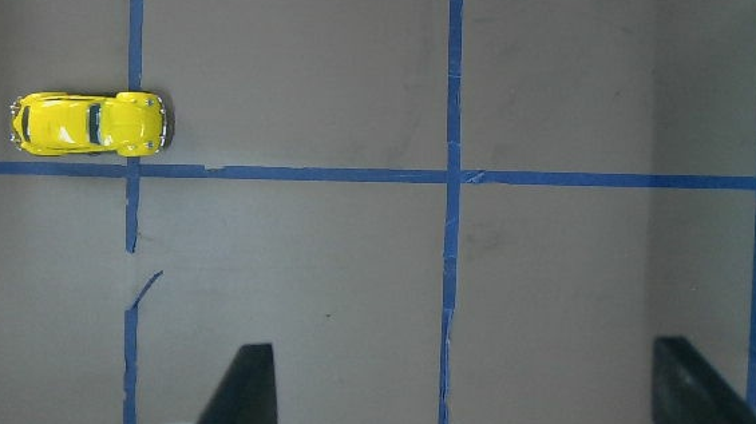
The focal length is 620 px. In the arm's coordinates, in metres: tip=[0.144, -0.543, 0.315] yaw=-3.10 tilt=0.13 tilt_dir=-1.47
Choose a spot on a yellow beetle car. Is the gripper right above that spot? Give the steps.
Yellow beetle car: at (55, 123)
Spot straight below the gripper: (434, 218)
Offset right in the picture ≈ -0.272 m
Offset up in the picture ≈ 0.076 m
Picture right, in the arm's axes = (cos(yaw), sin(yaw)) = (cos(-3.10), sin(-3.10)) = (-0.999, -0.042)
Picture up, in the arm's axes = (-sin(yaw), cos(yaw)) = (0.042, -0.999)
Move = offset right * picture right + offset up * picture up = -0.272 * (-0.999, -0.042) + 0.076 * (0.042, -0.999) = (0.275, -0.064) m
Target = tip + move = (0.144, -0.543) + (0.275, -0.064) = (0.419, -0.607) m
Length of the move = sqrt(0.275^2 + (-0.064)^2) = 0.282 m
Lined up (within 0.02 m)? 0.282 >= 0.02, so no
